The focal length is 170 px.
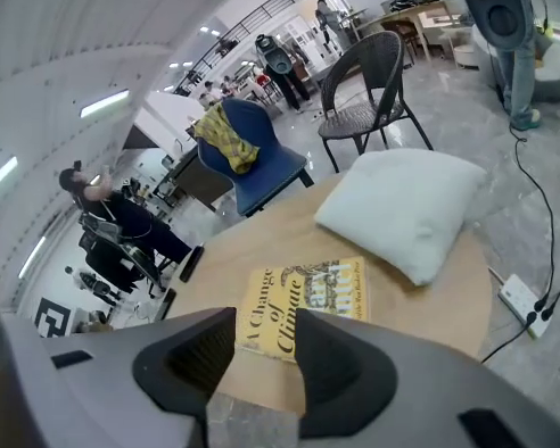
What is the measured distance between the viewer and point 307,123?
224.0cm

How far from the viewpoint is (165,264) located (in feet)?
6.608

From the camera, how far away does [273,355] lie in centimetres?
23.5

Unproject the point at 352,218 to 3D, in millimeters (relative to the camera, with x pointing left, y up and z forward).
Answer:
(-125, 9, 289)

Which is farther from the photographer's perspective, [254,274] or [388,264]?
[254,274]

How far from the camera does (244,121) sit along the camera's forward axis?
0.860 meters

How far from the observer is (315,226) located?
39.2 cm

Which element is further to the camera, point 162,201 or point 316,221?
point 162,201

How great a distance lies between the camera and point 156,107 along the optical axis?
3.555 metres

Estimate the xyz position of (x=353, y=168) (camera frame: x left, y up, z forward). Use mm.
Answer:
(-158, 118, 348)

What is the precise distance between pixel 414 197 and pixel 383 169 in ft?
0.274

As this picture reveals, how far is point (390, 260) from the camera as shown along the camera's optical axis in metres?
0.220

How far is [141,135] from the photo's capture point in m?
4.282

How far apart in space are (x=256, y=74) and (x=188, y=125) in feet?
8.389

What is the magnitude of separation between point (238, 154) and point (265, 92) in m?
4.037

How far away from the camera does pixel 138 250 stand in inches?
44.17

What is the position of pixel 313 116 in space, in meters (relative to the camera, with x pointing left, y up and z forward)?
(-0.503, 1.559, 2.263)

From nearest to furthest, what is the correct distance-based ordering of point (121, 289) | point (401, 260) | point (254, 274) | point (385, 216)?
point (401, 260) → point (385, 216) → point (254, 274) → point (121, 289)

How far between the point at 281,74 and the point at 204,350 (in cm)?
346.6

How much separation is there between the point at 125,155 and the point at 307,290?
7.390 m

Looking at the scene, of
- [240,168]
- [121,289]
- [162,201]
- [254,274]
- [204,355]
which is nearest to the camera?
[204,355]

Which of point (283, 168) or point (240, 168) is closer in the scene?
point (283, 168)

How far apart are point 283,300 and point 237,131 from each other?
0.920m
